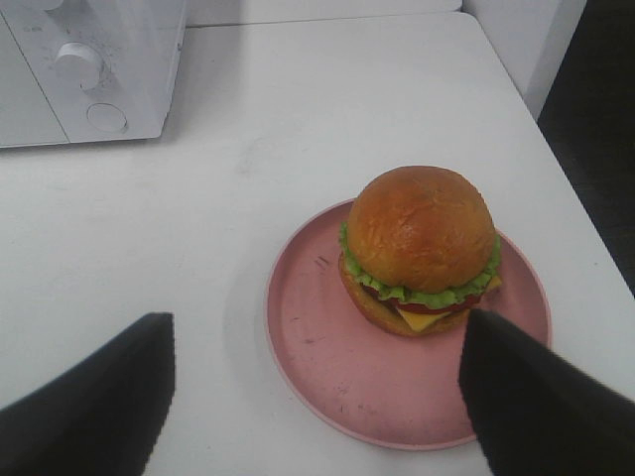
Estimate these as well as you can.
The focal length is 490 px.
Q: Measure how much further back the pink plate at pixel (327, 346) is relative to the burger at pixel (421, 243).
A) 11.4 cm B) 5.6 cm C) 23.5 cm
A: B) 5.6 cm
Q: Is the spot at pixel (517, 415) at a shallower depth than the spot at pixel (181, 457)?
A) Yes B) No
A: A) Yes
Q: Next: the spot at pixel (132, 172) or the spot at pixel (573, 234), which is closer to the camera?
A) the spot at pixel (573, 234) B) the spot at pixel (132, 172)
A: A) the spot at pixel (573, 234)
